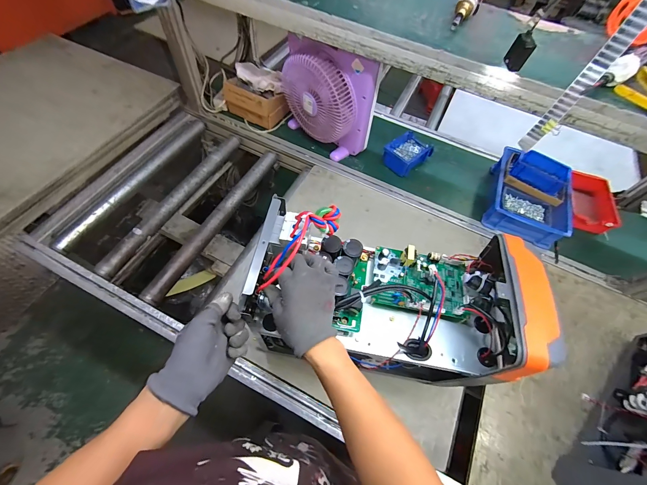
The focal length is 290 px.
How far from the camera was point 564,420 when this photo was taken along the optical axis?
0.628 m

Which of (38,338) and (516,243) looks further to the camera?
(38,338)

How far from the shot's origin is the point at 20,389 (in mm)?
1266

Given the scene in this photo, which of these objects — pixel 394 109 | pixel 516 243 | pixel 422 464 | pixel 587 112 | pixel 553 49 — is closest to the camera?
pixel 422 464

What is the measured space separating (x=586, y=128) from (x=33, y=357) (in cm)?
215.9

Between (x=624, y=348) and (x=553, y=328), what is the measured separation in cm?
57.1

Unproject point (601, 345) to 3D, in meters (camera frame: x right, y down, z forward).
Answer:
(0.701, 0.259, 0.727)

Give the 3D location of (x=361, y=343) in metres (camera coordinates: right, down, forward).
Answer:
(0.063, 0.169, 0.479)

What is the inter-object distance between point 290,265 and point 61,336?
159.4 centimetres

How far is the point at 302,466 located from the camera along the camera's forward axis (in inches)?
12.53

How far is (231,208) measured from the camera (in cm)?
86.5

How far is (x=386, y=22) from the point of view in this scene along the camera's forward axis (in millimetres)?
650

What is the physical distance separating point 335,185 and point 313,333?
62.9cm

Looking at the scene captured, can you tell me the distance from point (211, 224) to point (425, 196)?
26.72 inches

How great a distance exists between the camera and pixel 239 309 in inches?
15.35

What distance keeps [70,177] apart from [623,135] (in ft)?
4.300

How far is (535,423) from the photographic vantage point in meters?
0.627

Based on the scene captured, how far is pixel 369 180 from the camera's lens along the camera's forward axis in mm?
941

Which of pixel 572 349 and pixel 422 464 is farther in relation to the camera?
pixel 572 349

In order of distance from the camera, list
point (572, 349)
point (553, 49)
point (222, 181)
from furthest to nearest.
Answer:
point (222, 181) → point (572, 349) → point (553, 49)

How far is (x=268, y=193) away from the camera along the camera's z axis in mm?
1782

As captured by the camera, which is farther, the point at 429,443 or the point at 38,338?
the point at 38,338

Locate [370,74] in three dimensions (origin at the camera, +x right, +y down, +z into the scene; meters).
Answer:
(0.120, -0.424, 0.728)
